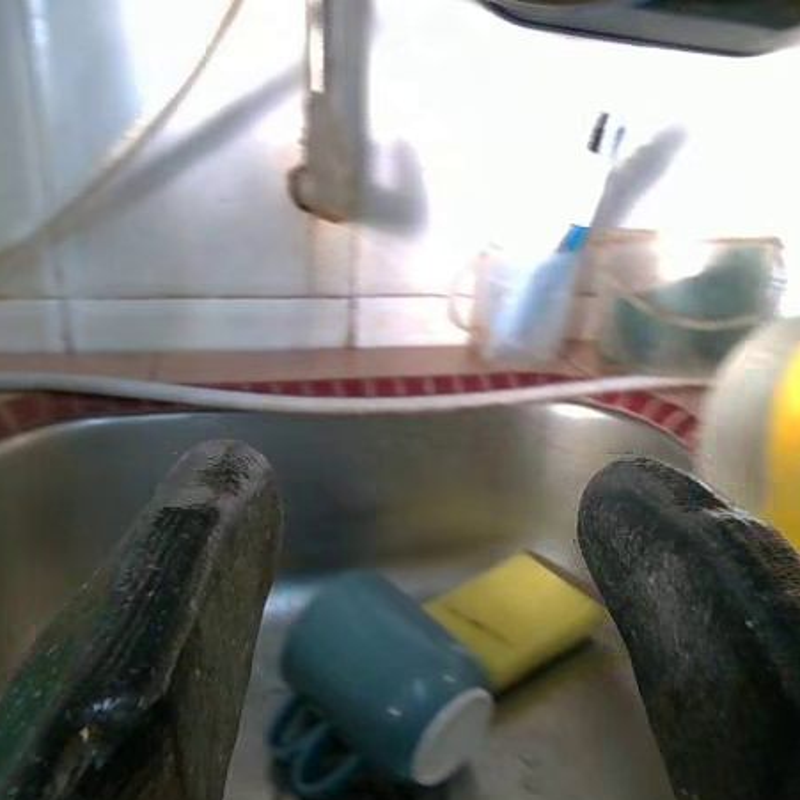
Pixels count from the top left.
<question>To start with the leftmost of the two items in the image, which should the arm pick up, the mug or the yellow sponge? Format: JSON</question>
<answer>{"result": "the mug"}</answer>
<question>Which direction, right or left, would the yellow sponge need to go to end up on the other side of the mug as seen by the camera? Format: JSON</question>
<answer>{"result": "left"}</answer>
